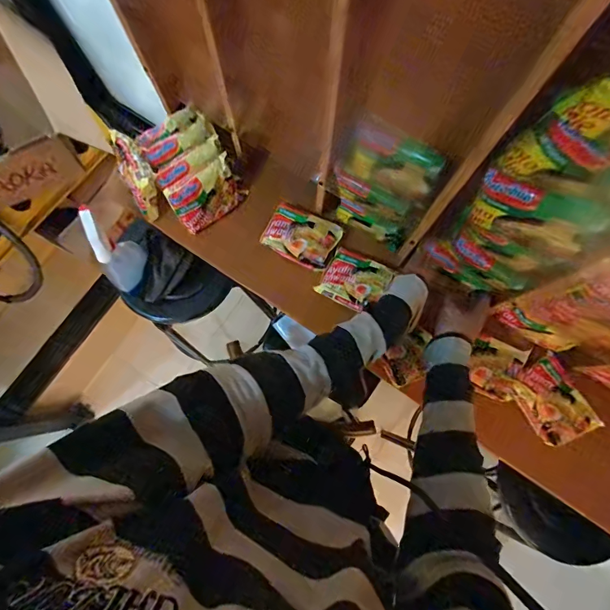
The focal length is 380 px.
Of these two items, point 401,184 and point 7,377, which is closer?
point 401,184

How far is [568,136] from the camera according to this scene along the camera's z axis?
31.2 cm

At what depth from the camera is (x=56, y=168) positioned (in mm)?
883

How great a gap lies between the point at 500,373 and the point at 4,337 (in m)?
1.48

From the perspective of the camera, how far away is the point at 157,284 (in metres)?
0.77

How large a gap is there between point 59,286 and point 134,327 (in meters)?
0.30

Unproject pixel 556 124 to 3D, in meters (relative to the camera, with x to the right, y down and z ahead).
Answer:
(0.209, -0.150, 0.313)

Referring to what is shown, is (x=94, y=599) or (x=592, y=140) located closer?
(x=94, y=599)

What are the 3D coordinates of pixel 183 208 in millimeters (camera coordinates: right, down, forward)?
(-207, -165, 642)

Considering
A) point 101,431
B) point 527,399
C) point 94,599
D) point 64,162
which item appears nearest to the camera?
point 94,599

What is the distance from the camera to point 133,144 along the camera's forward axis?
0.64 meters

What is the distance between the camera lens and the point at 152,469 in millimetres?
304

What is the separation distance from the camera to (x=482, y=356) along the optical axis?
0.62m

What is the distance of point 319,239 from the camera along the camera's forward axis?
0.66 m

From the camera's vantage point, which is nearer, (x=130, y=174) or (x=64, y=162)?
(x=130, y=174)

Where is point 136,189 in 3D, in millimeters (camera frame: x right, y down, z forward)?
(-278, -191, 620)

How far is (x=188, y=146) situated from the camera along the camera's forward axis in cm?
64.9

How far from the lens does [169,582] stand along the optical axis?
0.764 feet

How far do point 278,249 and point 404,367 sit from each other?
0.29m

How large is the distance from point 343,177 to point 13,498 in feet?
1.62

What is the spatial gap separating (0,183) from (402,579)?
1048 millimetres

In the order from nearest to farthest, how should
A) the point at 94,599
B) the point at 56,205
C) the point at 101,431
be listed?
the point at 94,599 → the point at 101,431 → the point at 56,205

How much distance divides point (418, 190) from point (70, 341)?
4.057 ft
